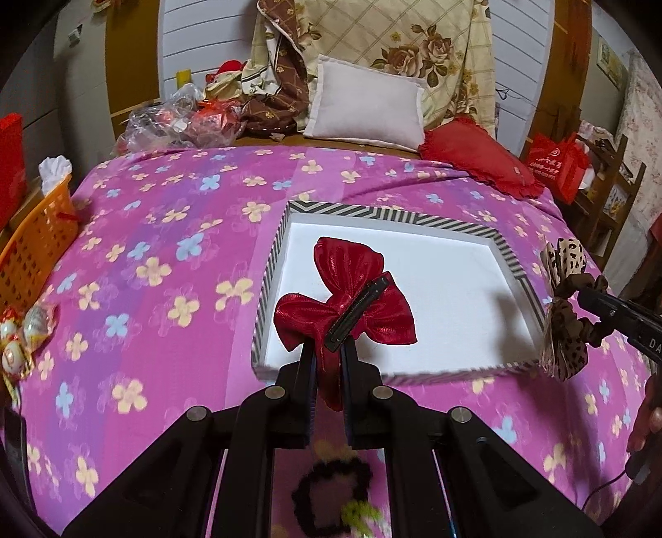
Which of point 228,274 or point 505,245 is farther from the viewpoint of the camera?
point 505,245

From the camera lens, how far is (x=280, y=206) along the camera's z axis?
35.1 centimetres

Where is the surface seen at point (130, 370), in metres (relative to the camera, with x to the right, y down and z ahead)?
(-0.200, 0.091, 0.182)

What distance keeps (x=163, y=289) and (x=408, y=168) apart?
1.689 ft

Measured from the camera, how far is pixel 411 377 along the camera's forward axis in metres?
0.188

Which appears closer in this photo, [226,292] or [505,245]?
[226,292]

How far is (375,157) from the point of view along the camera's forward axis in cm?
54.5

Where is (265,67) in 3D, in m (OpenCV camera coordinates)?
(-0.230, -0.737, 0.641)

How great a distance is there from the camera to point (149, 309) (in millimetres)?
231

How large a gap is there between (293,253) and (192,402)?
0.202m

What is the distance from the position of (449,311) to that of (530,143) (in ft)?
4.276

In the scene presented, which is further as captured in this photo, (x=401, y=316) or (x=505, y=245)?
(x=505, y=245)

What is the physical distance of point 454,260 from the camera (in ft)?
1.075

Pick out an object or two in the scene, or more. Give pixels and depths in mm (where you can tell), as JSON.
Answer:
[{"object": "red bow hair clip", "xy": [348, 299], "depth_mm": 133}, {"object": "black scrunchie", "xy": [331, 497], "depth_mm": 140}, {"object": "red cushion", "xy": [480, 165], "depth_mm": 580}, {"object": "white pillow", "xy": [368, 107], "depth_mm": 692}, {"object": "orange basket", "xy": [29, 256]}]

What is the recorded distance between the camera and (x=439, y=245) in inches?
13.61

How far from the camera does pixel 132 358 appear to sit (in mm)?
190

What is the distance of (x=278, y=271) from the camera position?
275 mm

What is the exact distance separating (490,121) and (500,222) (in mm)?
638
